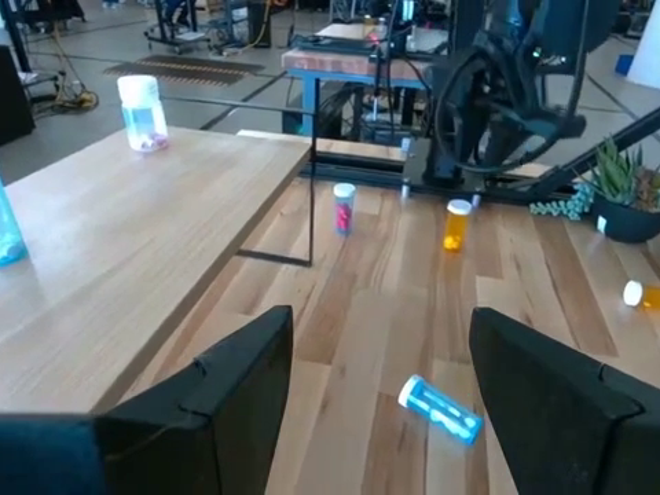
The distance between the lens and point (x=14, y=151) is 275.3 centimetres.
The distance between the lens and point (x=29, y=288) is 24.8 centimetres.
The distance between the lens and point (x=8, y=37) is 369.2 centimetres.
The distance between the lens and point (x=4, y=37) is 368.5 centimetres.
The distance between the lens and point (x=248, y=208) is 33.2 centimetres.
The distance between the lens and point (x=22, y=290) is 24.6 centimetres.
